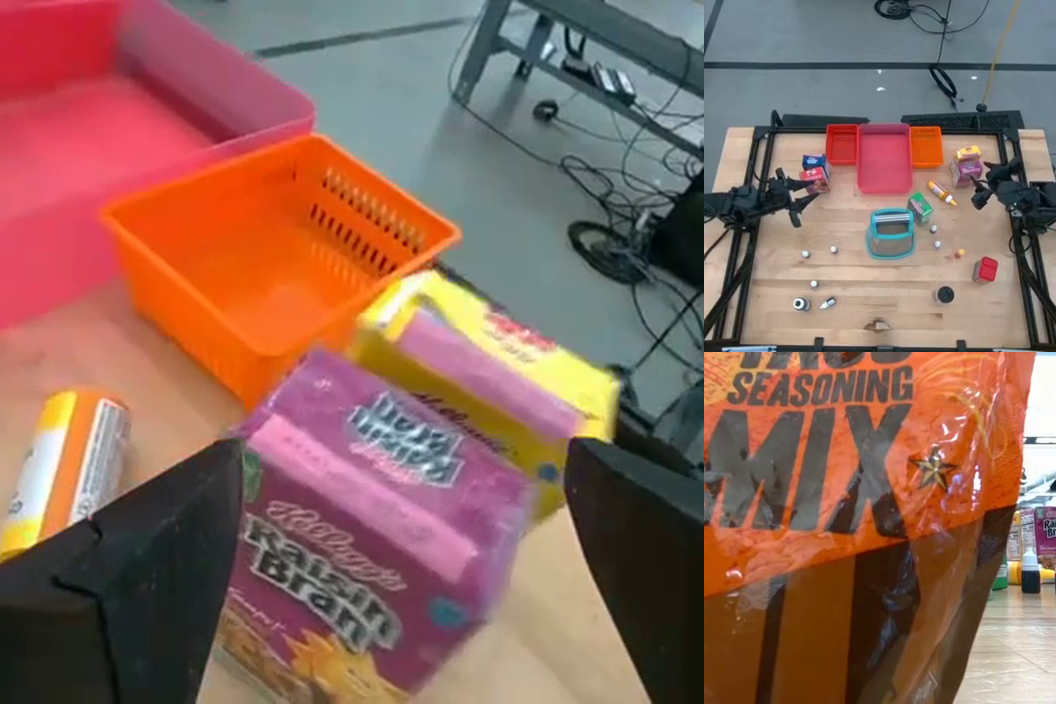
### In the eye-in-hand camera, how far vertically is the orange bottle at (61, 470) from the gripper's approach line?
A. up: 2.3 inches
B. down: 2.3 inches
B

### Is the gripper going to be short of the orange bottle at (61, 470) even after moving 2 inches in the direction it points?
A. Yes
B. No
A

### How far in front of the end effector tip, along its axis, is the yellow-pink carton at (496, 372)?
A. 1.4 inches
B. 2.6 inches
B

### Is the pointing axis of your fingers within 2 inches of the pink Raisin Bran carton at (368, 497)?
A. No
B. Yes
B

